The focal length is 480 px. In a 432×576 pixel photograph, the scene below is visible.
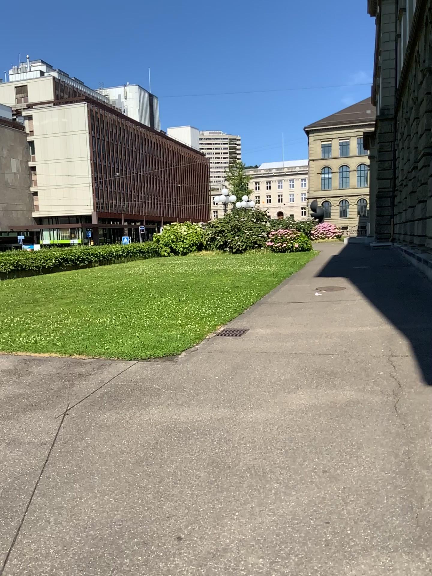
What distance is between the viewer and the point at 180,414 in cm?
388

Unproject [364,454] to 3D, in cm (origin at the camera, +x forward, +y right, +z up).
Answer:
(302, 94, -109)

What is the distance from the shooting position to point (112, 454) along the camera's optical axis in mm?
3186

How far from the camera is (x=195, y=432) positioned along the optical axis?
3471 mm

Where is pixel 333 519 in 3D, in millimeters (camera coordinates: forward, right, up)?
(2361, 582, -1176)

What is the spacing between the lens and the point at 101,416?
12.7 feet

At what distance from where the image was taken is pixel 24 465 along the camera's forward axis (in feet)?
10.2

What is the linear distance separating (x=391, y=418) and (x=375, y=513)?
1250mm

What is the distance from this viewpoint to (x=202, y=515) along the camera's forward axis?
244cm

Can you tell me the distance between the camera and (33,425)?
3629mm

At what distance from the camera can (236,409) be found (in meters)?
3.92

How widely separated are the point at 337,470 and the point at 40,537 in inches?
65.7

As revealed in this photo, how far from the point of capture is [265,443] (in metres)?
3.26

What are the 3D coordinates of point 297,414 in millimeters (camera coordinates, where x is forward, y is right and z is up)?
(3766, 645, -1042)

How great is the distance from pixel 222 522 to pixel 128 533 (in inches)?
18.2
